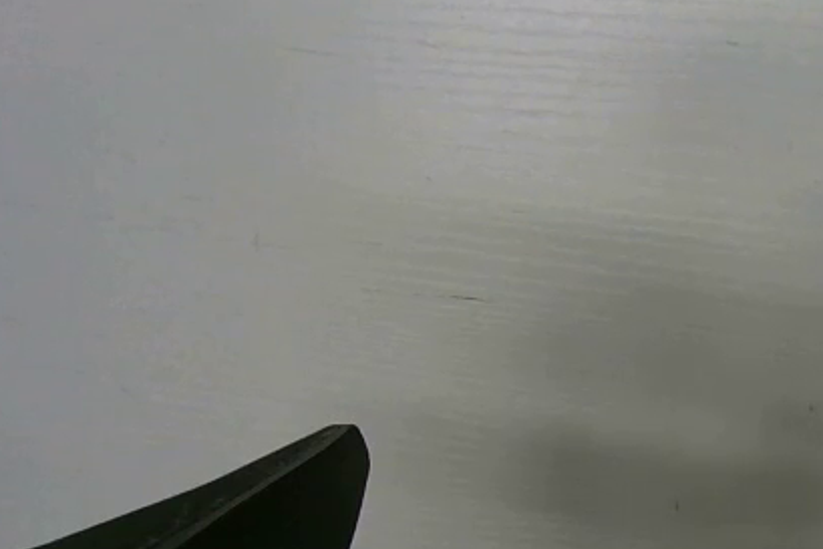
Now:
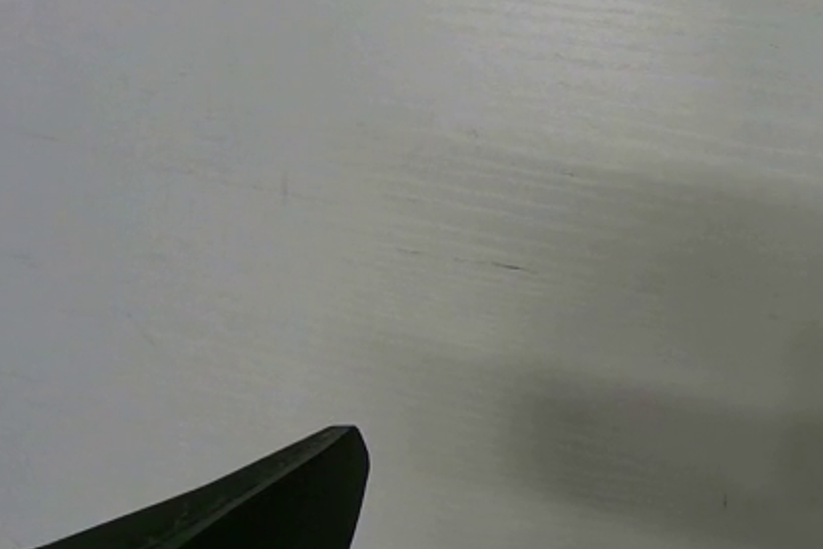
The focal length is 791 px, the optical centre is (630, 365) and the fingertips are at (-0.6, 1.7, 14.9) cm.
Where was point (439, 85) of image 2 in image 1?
[395, 140]
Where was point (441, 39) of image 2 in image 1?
[395, 98]
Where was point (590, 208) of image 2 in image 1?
[547, 260]
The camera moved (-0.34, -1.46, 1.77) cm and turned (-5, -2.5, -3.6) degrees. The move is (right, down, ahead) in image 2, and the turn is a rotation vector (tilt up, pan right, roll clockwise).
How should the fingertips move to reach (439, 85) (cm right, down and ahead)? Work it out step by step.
Match in image 1: (395, 140)
Lens distortion: small
Without the rotation = (395, 140) rotated by (5, 2.5, 3.6) degrees = (443, 53)
Parallax in y = 53 - 85 = -32 px
Pixels from centre = 53 - 365 = -312 px
Depth = (focal length * move down - pixels from centre * move ahead) / parallax = (791 * (-1.46) - (-312) * 1.77) / (-32) = (-1154.86 - (-552.24)) / (-32) = -602.62 / (-32) = 18.8 cm
Right of the camera = (x - centre x) * depth / focal length = (439 - 630) * 18.8 / 791 = -4.5 cm
Down from the camera = (y - centre y) * depth / focal length = (85 - 365) * 18.8 / 791 = -6.7 cm
Offset = (right, down, depth) - fingertips = (-4.5, -6.7, 18.8) - (-0.6, 1.7, 14.9) = (-3.9, -8.4, 3.9) cm
Would the fingertips close on that exact spot? no
